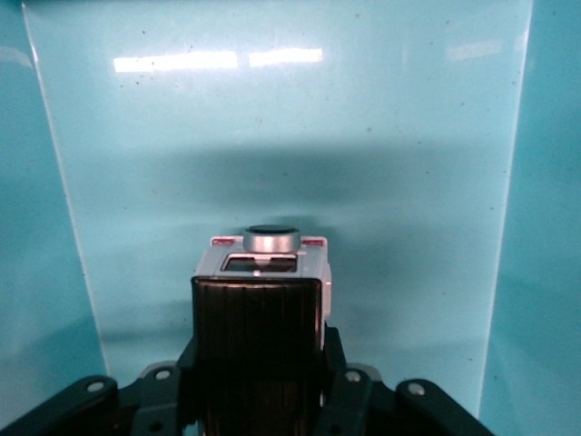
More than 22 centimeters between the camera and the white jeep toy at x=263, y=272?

no

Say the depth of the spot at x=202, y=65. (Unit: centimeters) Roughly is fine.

The depth is 15 centimeters.

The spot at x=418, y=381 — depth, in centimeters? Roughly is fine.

11 centimeters from the camera.

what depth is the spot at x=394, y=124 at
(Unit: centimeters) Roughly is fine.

17 centimeters, roughly.

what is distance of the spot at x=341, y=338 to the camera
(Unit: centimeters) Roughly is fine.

Looks like 20 centimeters.

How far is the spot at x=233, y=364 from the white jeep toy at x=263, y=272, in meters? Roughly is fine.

Around 0.03 meters, point to point.

